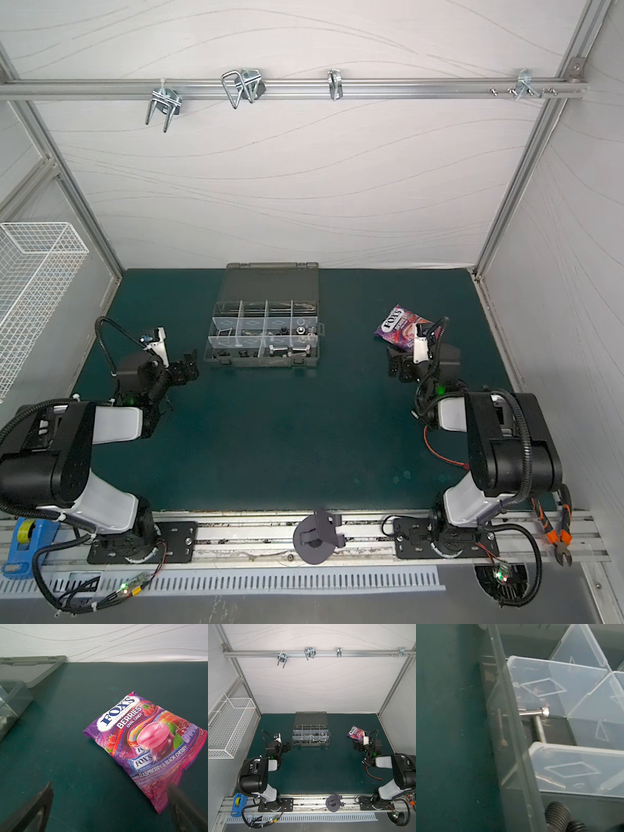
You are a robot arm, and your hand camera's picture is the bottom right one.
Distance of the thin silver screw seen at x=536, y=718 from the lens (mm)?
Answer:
Approximately 243 mm.
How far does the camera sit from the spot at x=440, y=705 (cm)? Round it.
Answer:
I'd estimate 22 cm.
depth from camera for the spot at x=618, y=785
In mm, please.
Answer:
Around 214 mm.
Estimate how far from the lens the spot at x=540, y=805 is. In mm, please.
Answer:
Its depth is about 150 mm.
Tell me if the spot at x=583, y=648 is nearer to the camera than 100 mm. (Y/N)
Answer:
N
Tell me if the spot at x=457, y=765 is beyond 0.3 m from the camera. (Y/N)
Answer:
N
